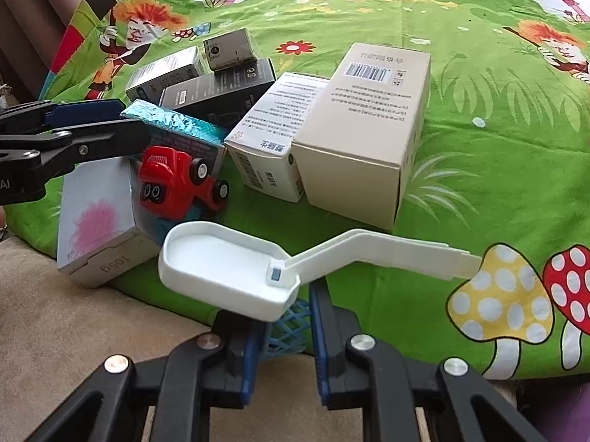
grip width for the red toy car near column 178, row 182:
3.6 cm
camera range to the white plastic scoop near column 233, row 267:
9.8 cm
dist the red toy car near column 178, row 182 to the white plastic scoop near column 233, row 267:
6.9 cm
